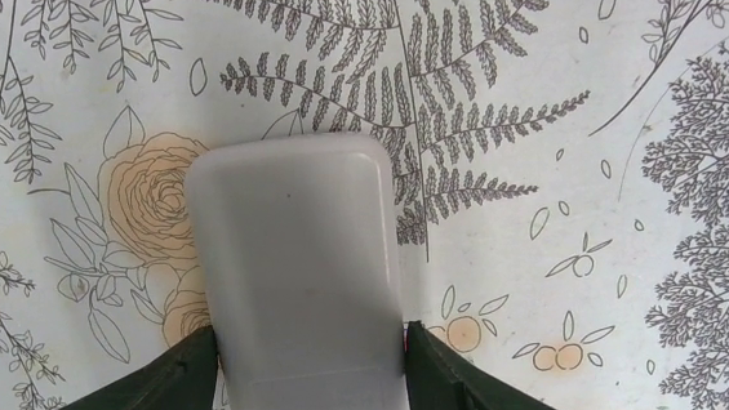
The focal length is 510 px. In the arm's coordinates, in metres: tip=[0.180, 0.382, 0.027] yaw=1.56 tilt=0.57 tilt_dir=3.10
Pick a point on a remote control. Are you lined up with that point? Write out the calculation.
Remote control: at (290, 254)
Going straight down, the gripper lands at: (311, 337)
Gap right in the image ≈ -0.005 m
Gap up in the image ≈ 0.027 m
Image right, in the arm's axes = (cos(yaw), sin(yaw)) = (cos(1.56), sin(1.56)) = (0.011, 1.000)
Image up, in the arm's axes = (-sin(yaw), cos(yaw)) = (-1.000, 0.011)
Move = gap right × image right + gap up × image up = -0.005 × (0.011, 1.000) + 0.027 × (-1.000, 0.011) = (-0.027, -0.005) m
Goal = tip + move = (0.180, 0.382) + (-0.027, -0.005) = (0.153, 0.377) m
Length of the move = √((-0.027)² + (-0.005)²) = 0.027 m
Lined up (within 0.02 m)? 0.027 ≥ 0.02, so no
